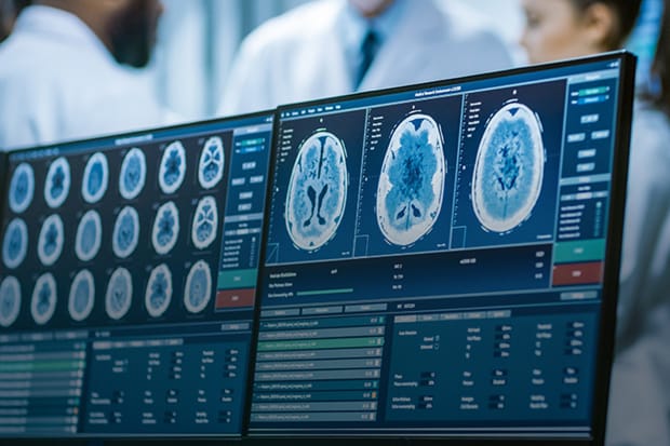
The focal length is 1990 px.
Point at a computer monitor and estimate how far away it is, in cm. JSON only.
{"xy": [446, 257], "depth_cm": 175.3}
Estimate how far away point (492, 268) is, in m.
1.73
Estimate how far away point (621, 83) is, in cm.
168.7
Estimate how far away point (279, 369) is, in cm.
183.6
